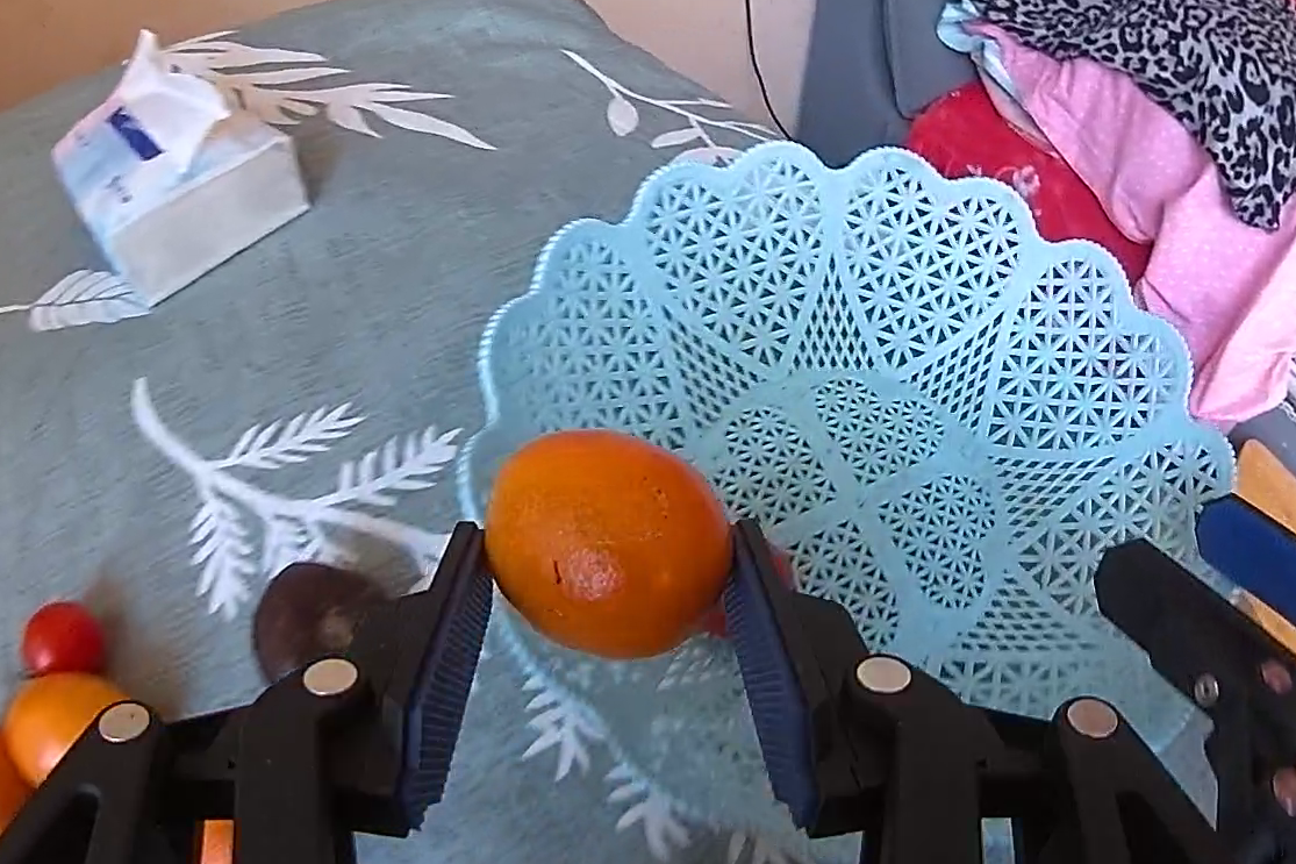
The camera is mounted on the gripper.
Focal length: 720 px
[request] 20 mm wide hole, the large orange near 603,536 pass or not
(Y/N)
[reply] N
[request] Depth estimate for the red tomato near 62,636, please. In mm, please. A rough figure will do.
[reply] 149 mm
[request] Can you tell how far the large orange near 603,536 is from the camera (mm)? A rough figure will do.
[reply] 103 mm
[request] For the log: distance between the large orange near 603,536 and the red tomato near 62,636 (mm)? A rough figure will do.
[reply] 170 mm
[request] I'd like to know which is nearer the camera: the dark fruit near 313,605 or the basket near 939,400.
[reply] The dark fruit
